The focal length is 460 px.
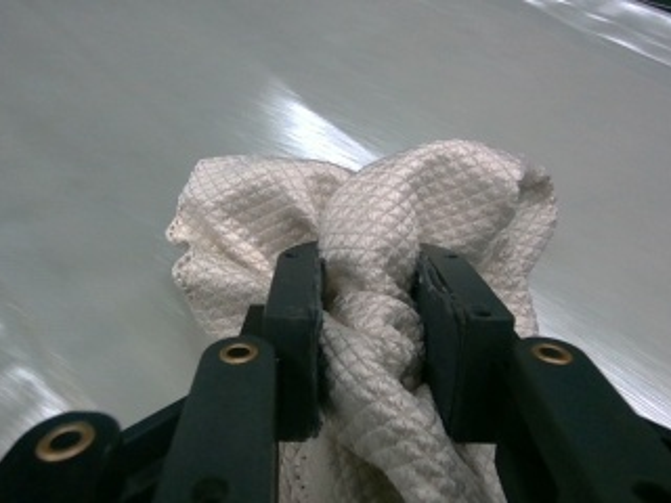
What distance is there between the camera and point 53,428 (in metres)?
0.066

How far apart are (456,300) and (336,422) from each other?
0.116 ft

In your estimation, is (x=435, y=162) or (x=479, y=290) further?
(x=435, y=162)

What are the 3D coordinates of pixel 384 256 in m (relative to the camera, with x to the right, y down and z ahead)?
(0.013, 0.001, 0.126)

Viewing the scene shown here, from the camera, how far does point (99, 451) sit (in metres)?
0.062

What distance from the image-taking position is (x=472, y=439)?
0.287 feet

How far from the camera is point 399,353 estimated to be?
4.05 inches

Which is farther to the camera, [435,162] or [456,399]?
[435,162]

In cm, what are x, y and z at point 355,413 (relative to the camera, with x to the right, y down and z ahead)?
(0.4, 3.2, 9.1)

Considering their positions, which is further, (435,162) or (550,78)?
(550,78)

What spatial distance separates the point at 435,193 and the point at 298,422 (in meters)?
0.101

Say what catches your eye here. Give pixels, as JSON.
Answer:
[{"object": "glossy sheet", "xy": [72, 137]}]

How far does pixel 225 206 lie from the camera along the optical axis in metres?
0.175

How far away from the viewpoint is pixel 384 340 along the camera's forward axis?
104mm

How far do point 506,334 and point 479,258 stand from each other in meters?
0.079

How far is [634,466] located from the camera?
0.056 metres

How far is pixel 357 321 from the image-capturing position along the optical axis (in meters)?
0.114

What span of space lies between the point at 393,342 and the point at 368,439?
0.88 inches
